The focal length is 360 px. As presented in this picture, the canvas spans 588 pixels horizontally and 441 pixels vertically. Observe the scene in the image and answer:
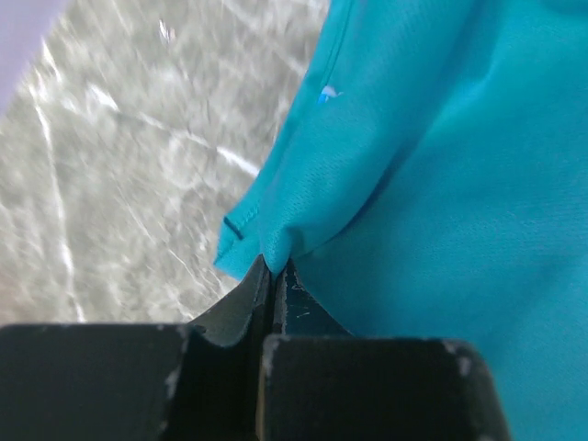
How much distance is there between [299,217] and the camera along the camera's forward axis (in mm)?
138

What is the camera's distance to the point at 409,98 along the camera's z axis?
144mm

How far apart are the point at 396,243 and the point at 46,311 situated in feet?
0.75

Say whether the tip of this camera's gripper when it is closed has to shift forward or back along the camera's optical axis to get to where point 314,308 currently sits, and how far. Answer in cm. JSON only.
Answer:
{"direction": "back", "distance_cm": 5.8}

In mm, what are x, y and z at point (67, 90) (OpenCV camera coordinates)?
(-155, -91, 244)

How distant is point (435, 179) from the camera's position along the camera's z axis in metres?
0.16

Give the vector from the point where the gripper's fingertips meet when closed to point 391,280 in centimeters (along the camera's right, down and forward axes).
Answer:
(5.1, 0.8, 1.3)

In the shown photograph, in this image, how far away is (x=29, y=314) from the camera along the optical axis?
240 millimetres

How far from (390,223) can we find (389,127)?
0.04 meters

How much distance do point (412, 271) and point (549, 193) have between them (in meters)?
0.06

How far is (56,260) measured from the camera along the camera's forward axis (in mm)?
237

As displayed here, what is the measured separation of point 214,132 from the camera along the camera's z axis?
211mm

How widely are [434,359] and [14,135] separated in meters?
0.32

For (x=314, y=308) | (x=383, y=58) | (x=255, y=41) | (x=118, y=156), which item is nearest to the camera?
(x=314, y=308)

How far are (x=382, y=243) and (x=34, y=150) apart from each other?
0.24 meters

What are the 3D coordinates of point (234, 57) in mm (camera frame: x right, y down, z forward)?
(-34, -97, 210)

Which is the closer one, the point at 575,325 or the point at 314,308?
the point at 314,308

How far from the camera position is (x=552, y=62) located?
0.15 meters

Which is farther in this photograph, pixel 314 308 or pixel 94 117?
pixel 94 117

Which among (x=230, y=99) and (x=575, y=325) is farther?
(x=230, y=99)

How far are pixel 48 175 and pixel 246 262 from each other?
16.4 cm

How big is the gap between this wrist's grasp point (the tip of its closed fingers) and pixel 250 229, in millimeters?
40

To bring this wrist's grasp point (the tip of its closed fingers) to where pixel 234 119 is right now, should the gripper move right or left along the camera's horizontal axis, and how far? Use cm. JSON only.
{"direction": "left", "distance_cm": 2.8}

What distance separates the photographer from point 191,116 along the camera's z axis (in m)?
0.22

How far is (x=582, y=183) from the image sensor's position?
0.14m

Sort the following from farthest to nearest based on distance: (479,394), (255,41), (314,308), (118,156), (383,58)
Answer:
(118,156) > (255,41) > (383,58) > (314,308) > (479,394)

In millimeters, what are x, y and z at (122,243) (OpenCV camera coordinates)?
(-106, 13, 223)
